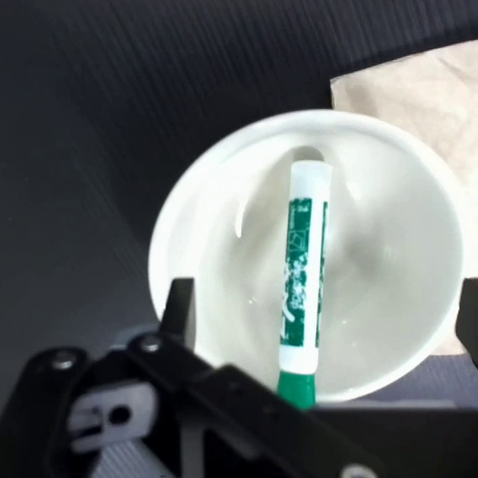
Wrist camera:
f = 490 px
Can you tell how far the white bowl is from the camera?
0.230 m
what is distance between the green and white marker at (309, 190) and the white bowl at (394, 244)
0.057 m
